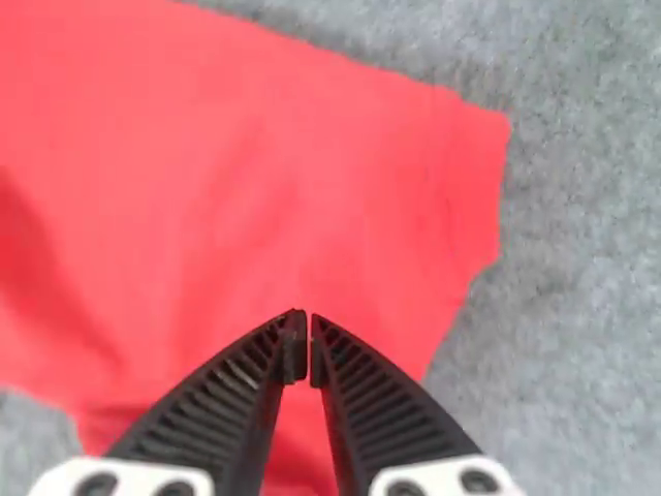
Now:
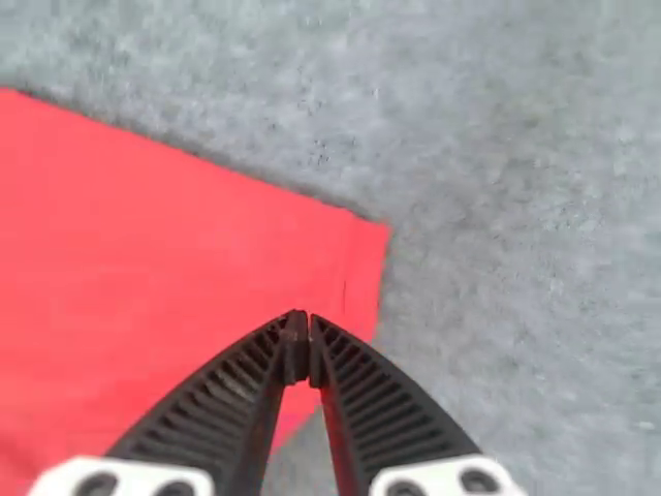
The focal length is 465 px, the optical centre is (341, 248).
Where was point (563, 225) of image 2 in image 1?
out of view
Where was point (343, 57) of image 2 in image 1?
out of view
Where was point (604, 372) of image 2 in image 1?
out of view
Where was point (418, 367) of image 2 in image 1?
[562, 252]
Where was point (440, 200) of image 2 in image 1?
[574, 26]
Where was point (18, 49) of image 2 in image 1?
out of view
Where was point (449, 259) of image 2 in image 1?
[593, 106]
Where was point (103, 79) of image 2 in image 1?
out of view
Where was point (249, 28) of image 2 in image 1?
out of view
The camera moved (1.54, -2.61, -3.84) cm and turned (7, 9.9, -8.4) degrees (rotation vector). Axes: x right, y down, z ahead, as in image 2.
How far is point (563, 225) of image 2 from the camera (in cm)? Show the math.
In image 1: out of view, so can't triangulate
Depth ≈ 26.1 cm
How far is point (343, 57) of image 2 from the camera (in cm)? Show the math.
In image 1: out of view, so can't triangulate
Depth ≈ 21.7 cm
